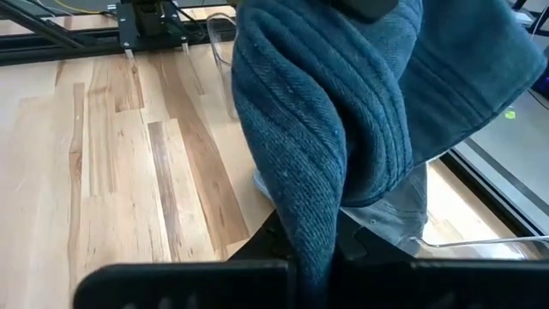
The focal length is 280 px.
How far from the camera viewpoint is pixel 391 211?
0.35 m

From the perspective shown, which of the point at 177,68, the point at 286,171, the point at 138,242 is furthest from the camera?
the point at 177,68

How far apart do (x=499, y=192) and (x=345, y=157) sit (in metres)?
0.42

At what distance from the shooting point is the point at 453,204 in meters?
0.38

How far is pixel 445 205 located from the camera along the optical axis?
14.97 inches

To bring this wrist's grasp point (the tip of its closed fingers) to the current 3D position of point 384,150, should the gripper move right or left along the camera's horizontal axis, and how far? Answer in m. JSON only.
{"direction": "right", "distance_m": 0.023}

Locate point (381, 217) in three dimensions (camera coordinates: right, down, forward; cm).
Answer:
(12.6, 7.7, 34.7)

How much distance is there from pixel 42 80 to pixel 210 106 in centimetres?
29.5

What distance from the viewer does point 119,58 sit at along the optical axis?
53.7 cm

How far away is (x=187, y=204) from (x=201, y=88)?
0.24 metres

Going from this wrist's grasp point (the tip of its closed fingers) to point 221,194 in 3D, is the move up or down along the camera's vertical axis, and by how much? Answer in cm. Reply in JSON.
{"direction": "down", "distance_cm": 3.1}

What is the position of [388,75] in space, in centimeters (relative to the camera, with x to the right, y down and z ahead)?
(3.3, -2.5, 8.5)

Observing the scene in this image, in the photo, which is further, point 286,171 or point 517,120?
point 517,120

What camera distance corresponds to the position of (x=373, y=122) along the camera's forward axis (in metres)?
0.08

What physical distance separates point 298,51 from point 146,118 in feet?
1.37

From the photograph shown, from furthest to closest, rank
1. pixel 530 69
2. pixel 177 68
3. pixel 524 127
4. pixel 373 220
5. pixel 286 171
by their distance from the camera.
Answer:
1. pixel 524 127
2. pixel 177 68
3. pixel 373 220
4. pixel 530 69
5. pixel 286 171

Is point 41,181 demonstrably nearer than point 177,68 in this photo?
Yes

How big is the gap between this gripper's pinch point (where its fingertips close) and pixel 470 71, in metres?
0.10

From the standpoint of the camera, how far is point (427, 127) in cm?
14.0

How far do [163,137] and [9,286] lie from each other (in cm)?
22.9

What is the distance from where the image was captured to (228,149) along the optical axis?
41.0 cm

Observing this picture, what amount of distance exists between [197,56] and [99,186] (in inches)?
13.16

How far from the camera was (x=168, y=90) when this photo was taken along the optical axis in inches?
19.18

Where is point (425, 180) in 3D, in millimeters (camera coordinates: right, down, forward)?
(190, 32, 361)

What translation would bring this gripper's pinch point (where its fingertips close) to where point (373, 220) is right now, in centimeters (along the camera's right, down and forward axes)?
(10.5, 6.1, 23.4)

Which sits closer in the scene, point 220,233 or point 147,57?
point 220,233

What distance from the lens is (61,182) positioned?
34.7 centimetres
